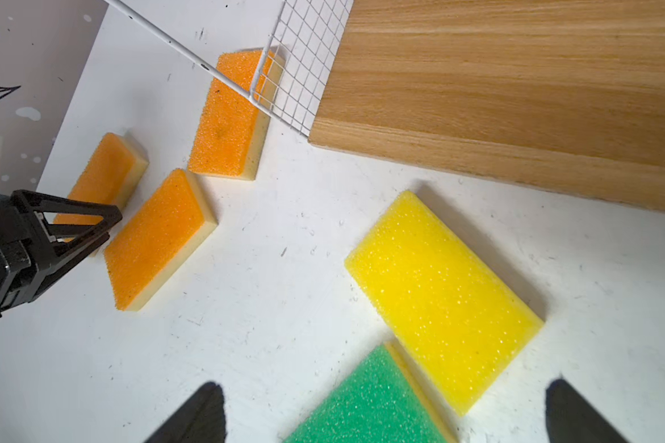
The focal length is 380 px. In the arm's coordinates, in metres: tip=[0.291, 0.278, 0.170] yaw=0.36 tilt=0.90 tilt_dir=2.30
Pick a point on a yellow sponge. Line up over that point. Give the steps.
Yellow sponge: pixel (463, 324)
Going straight down, the gripper lands at: (483, 360)
Offset right in the picture ~ -0.009 m
Offset up in the picture ~ 0.017 m
Picture right, in the arm's axes = (cos(yaw), sin(yaw)) = (cos(0.36), sin(0.36)) = (0.936, 0.352)
Picture up, in the arm's axes = (-sin(yaw), cos(yaw)) = (-0.352, 0.936)
Move = offset right * picture right + offset up * picture up = -0.009 * (0.936, 0.352) + 0.017 * (-0.352, 0.936) = (-0.014, 0.013) m
Goal = tip + move = (0.291, 0.278) + (-0.014, 0.013) = (0.277, 0.291) m
Distance to move = sqrt((-0.014)**2 + 0.013**2) = 0.019 m
Already lined up (within 0.02 m)? 0.019 < 0.02, so yes
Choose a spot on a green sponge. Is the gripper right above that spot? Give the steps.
Green sponge: pixel (372, 440)
Going straight down, the gripper lands at: (483, 360)
Offset right in the picture ~ -0.068 m
Offset up in the picture ~ -0.043 m
Picture right, in the arm's axes = (cos(yaw), sin(yaw)) = (cos(0.36), sin(0.36)) = (0.936, 0.352)
Picture up, in the arm's axes = (-sin(yaw), cos(yaw)) = (-0.352, 0.936)
Move = offset right * picture right + offset up * picture up = -0.068 * (0.936, 0.352) + (-0.043) * (-0.352, 0.936) = (-0.049, -0.064) m
Goal = tip + move = (0.291, 0.278) + (-0.049, -0.064) = (0.242, 0.214) m
Distance to move = sqrt((-0.049)**2 + (-0.064)**2) = 0.081 m
Lined up (within 0.02 m)? 0.081 >= 0.02, so no
